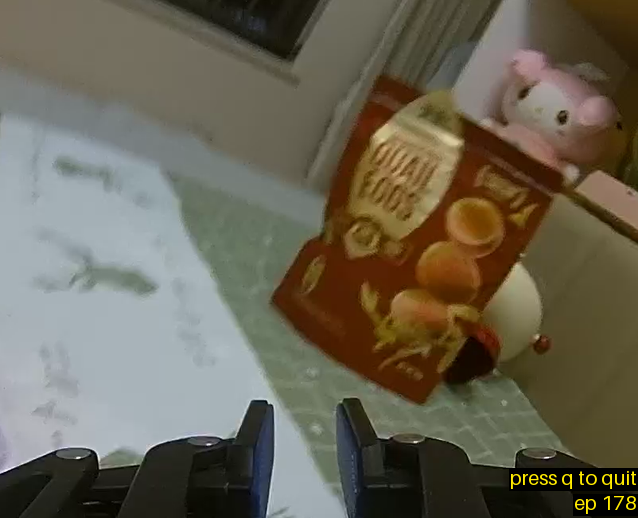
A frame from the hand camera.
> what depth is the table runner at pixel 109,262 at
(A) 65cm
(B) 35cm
A
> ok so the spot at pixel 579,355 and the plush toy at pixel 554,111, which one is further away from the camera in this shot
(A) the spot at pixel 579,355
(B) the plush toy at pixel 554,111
B
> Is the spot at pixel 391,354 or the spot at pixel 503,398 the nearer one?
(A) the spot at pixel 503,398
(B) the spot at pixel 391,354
B
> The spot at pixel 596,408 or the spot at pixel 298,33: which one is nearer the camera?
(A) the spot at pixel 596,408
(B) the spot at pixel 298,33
A
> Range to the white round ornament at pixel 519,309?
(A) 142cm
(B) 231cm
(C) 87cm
C
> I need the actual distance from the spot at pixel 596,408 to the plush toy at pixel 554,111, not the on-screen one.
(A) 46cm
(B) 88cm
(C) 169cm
B
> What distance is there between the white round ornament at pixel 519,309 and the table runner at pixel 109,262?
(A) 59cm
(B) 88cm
A
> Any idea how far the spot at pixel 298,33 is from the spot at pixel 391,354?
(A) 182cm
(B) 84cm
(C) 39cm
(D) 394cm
A
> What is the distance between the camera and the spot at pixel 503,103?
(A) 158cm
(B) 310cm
A
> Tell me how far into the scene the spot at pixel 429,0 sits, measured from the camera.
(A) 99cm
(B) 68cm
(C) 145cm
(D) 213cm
D
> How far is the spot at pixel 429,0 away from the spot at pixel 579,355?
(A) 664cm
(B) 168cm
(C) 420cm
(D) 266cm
B
